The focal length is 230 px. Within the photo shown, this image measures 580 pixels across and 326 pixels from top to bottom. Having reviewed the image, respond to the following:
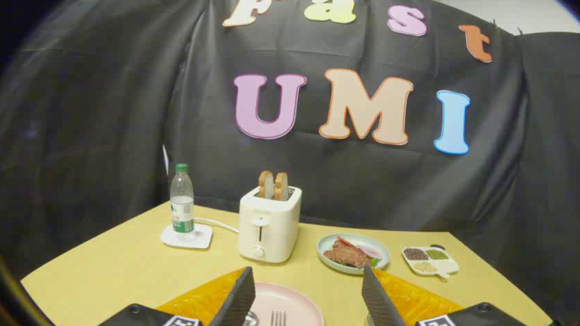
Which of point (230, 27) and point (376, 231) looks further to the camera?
point (230, 27)

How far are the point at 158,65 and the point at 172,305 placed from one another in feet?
3.426

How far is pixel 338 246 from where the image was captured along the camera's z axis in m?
0.548

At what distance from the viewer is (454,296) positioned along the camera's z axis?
32.1 centimetres

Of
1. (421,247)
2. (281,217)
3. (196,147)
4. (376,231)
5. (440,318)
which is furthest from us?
(196,147)

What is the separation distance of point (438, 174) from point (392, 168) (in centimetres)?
20.7

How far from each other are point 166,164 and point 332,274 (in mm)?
832

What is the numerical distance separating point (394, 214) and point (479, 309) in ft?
2.819

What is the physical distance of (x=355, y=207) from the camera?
849mm

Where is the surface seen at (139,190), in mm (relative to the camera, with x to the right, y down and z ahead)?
(-646, 114, 802)

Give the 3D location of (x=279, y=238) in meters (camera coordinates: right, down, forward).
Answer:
(-0.026, 0.190, 0.476)

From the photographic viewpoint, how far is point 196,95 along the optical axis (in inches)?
34.62

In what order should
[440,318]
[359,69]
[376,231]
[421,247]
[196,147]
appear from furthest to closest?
[196,147]
[359,69]
[376,231]
[421,247]
[440,318]

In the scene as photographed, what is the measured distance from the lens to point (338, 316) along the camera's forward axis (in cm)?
31.3

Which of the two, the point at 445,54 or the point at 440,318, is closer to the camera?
the point at 440,318

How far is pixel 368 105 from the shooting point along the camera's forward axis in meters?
0.804

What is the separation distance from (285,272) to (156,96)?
90.2cm

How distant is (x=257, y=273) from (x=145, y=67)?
0.984 m

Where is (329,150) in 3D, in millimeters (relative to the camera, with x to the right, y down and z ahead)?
(148, -55, 846)

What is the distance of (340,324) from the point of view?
0.949ft

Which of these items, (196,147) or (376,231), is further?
(196,147)

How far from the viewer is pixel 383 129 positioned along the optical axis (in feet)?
2.635

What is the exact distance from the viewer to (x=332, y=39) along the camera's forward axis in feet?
2.634
